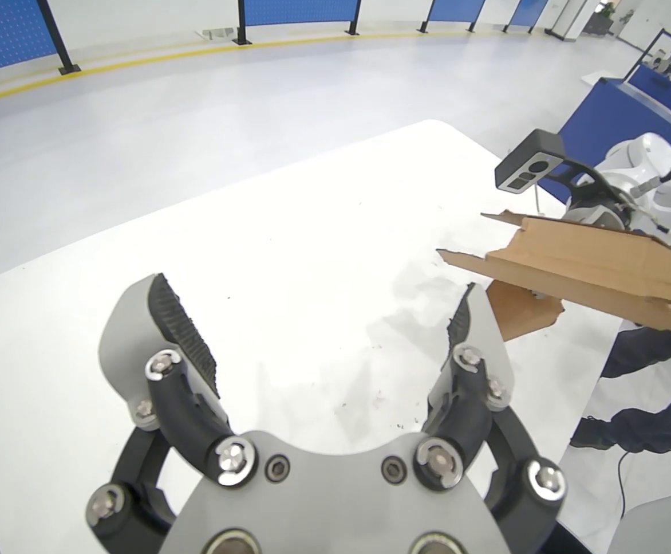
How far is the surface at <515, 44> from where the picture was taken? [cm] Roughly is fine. 420
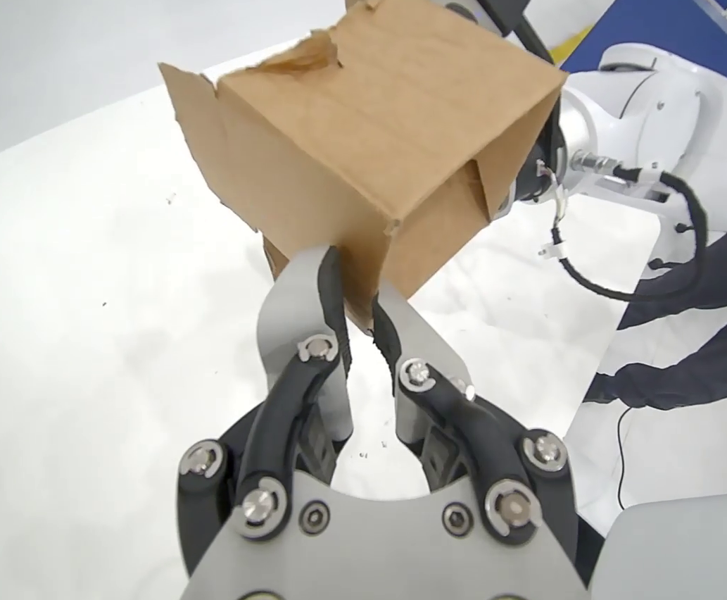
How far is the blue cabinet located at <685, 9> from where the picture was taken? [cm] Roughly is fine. 78
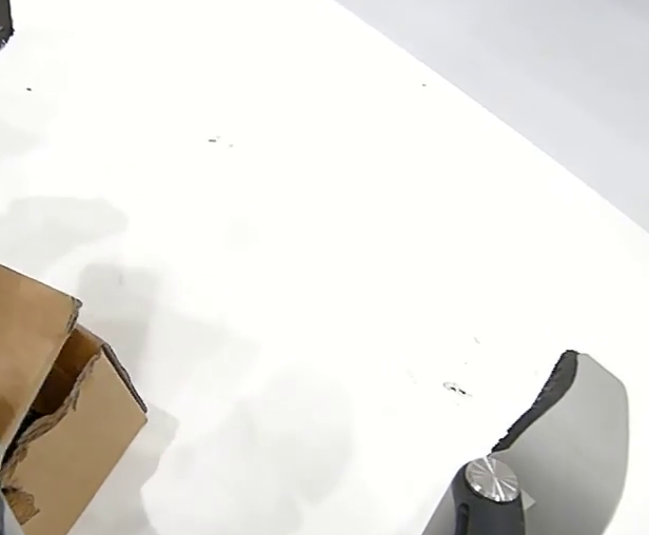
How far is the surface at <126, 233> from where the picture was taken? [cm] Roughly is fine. 24
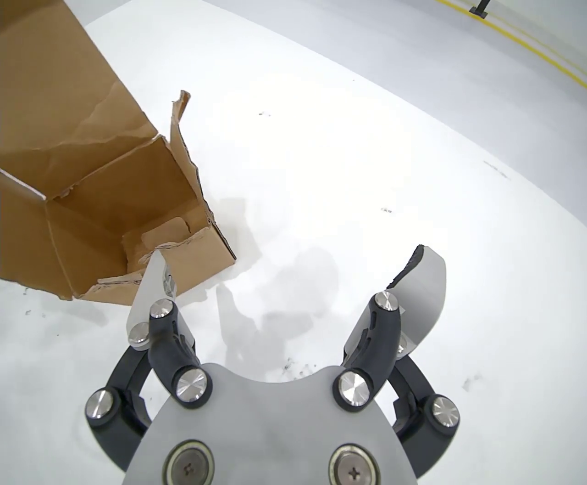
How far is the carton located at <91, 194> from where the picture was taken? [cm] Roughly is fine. 16
